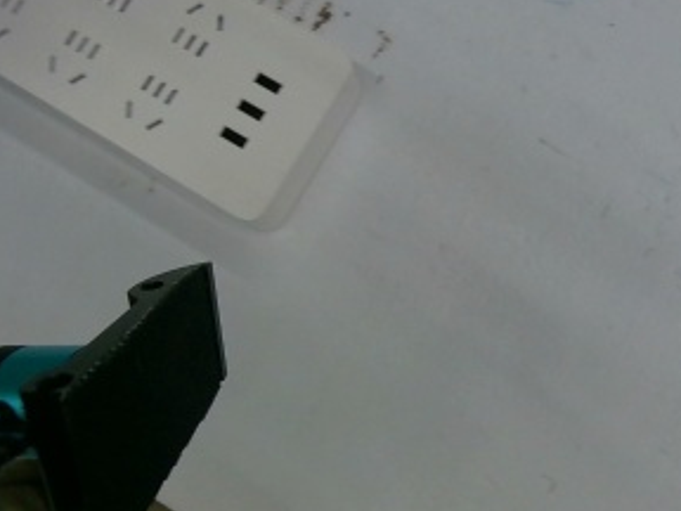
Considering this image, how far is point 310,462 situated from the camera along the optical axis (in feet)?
0.79

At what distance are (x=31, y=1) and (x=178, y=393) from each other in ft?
0.78

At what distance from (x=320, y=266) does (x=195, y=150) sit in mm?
75

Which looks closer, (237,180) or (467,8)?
(237,180)

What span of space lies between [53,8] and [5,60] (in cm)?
3.1

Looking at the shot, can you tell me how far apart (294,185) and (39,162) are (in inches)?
5.24

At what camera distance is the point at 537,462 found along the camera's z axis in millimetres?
227

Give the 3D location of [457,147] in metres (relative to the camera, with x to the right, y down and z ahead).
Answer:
(0.057, -0.052, 0.243)

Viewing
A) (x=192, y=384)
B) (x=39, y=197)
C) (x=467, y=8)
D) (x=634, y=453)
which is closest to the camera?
(x=192, y=384)

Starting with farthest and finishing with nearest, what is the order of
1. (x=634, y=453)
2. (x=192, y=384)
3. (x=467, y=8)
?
(x=467, y=8)
(x=634, y=453)
(x=192, y=384)

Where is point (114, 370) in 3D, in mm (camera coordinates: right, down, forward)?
(-29, 15, 72)

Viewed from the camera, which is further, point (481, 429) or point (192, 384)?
point (481, 429)

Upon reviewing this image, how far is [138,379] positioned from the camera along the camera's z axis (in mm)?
77

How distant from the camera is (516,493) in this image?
22.7 cm

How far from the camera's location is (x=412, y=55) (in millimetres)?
250

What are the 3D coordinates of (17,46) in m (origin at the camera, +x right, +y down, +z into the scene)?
(-0.143, -0.094, 0.247)

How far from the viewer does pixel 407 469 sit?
0.23 m

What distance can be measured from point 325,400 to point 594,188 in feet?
0.53

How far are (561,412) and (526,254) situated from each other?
0.246 feet

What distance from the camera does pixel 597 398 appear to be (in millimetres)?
225

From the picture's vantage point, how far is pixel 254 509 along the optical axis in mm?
243

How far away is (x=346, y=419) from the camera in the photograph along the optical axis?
0.788 feet
